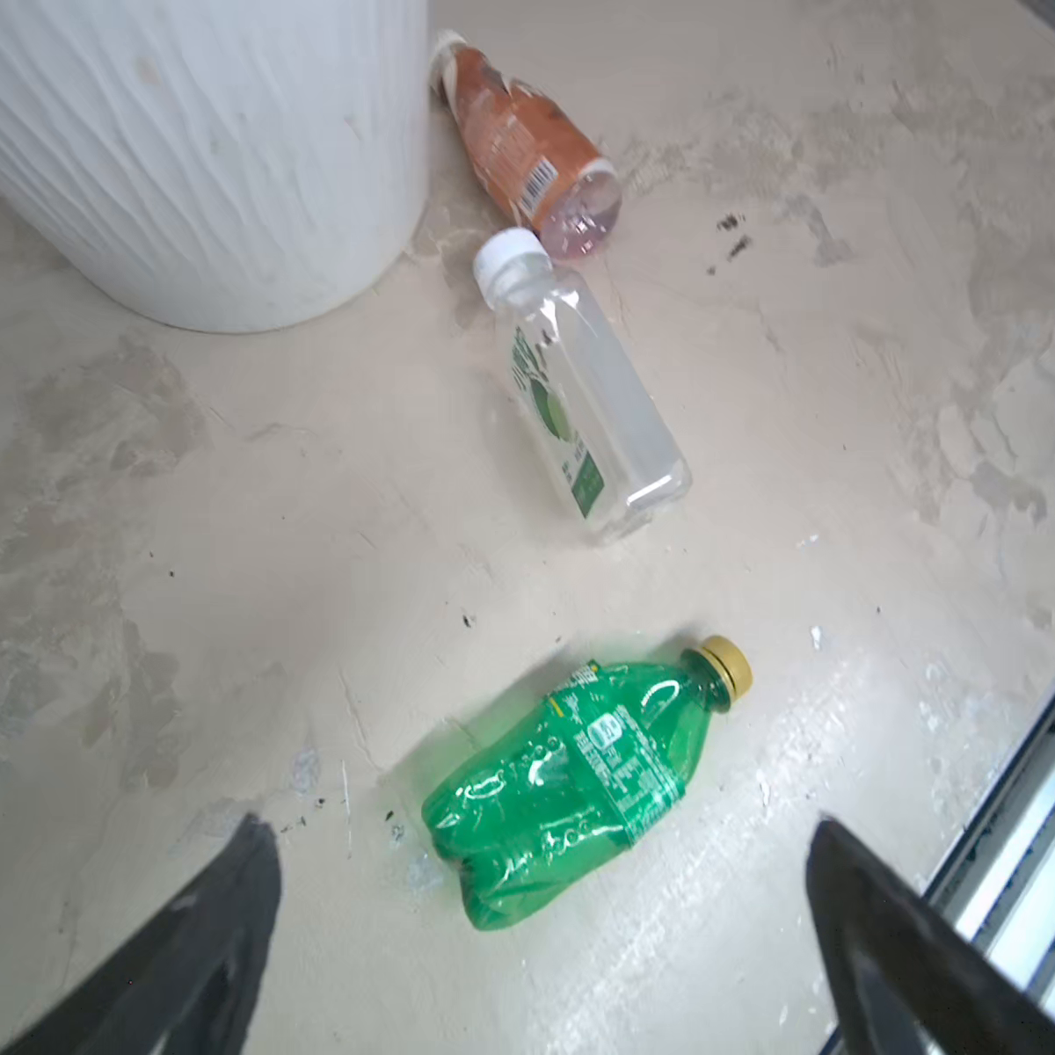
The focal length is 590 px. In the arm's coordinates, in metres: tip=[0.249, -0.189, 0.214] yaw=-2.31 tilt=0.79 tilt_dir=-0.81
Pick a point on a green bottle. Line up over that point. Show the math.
Green bottle: at (555, 796)
Where the gripper would land: (509, 772)
Offset right in the picture ≈ 0.019 m
Offset up in the picture ≈ -0.009 m
Picture right, in the arm's axes = (cos(yaw), sin(yaw)) = (cos(-2.31), sin(-2.31)) = (-0.674, -0.739)
Picture up, in the arm's axes = (-sin(yaw), cos(yaw)) = (0.739, -0.674)
Move = offset right * picture right + offset up * picture up = 0.019 * (-0.674, -0.739) + (-0.009) * (0.739, -0.674) = (-0.019, -0.008) m
Target = tip + move = (0.249, -0.189) + (-0.019, -0.008) = (0.230, -0.197) m
Length of the move = sqrt((-0.019)^2 + (-0.008)^2) = 0.021 m
Lined up to begin with (within 0.02 m)? 0.021 >= 0.02, so no
